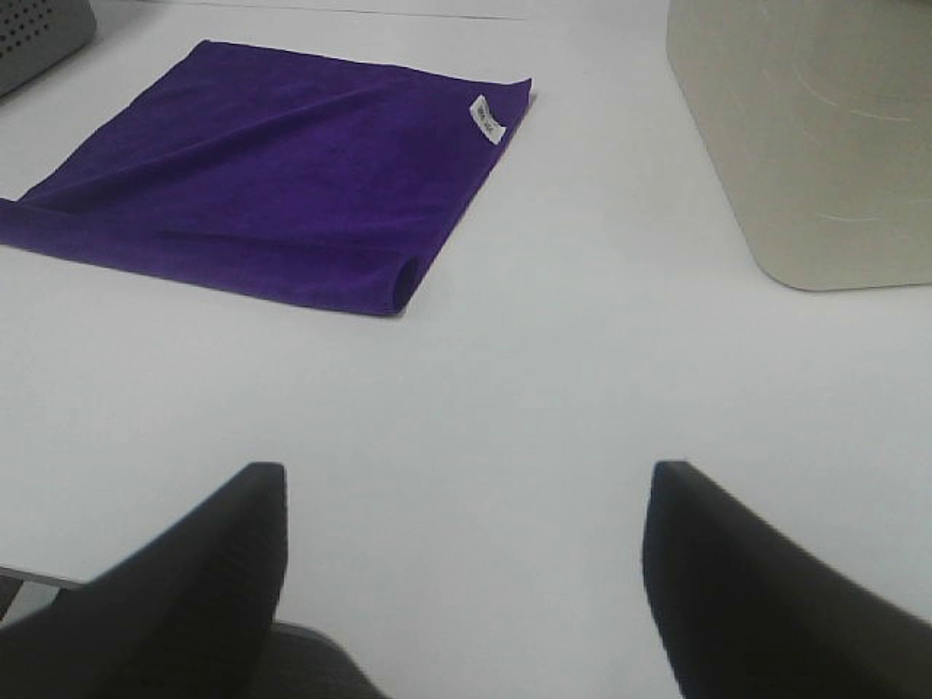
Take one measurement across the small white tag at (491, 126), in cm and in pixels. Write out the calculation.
Real span ≈ 3.6 cm
Edge pixels: (475, 102), (500, 140)
Span in the image = √((500 − 475)² + (140 − 102)²) = 45 px
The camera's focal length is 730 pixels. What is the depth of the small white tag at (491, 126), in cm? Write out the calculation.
Depth = focal length × real span / span in the image = 730 × 3.6 / 45 = 58.4 cm
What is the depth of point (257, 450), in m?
0.377
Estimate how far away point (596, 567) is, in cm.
33.3
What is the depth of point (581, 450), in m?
0.373
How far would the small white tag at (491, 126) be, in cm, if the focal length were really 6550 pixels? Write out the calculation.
Depth = focal length × real span / span in the image = 6550 × 3.6 / 45 = 524.0 cm
